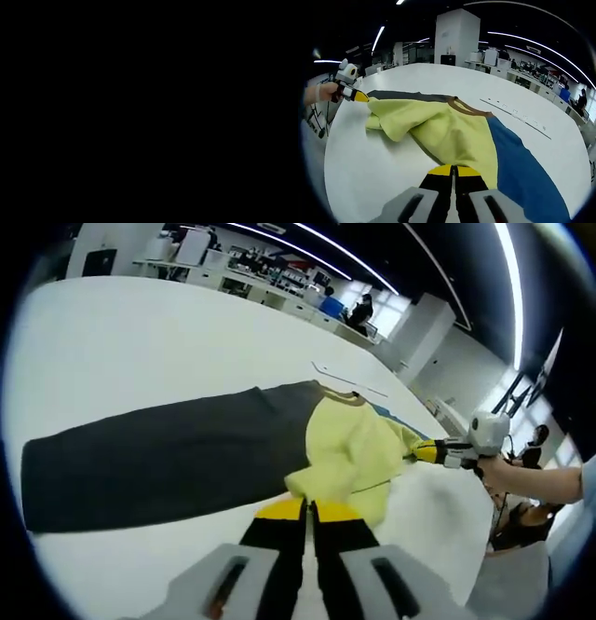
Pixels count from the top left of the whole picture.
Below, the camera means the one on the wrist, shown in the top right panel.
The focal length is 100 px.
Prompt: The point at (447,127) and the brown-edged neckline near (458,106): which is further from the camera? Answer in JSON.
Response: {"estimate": "brown-edged neckline near (458,106)"}

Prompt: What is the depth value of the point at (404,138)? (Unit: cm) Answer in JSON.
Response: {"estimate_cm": 16.8}

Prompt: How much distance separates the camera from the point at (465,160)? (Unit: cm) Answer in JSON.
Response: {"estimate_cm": 12.0}

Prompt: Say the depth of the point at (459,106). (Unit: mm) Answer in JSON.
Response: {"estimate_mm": 260}

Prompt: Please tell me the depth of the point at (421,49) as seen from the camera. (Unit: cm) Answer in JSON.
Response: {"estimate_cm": 396.0}

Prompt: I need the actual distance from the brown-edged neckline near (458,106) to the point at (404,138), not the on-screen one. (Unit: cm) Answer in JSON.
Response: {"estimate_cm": 16.0}

